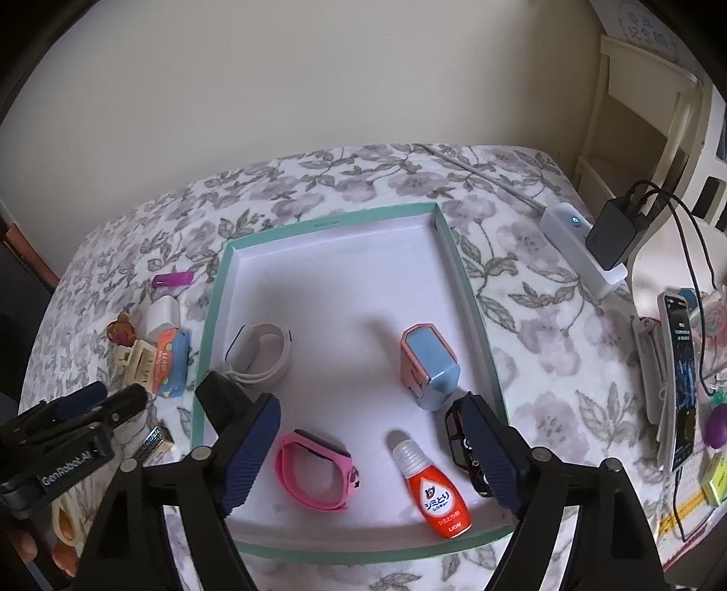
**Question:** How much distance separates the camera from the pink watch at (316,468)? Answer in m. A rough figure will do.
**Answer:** Roughly 0.18 metres from the viewpoint.

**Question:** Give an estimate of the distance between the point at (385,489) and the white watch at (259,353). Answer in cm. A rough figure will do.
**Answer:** That's roughly 15 centimetres.

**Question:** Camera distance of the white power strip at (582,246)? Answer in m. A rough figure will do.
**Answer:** The depth is 0.22 metres.

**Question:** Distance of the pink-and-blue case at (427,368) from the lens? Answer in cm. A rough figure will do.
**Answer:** Around 14 centimetres.

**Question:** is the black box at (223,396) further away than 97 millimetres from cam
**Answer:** yes

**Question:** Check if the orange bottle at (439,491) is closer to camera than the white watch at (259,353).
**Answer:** yes

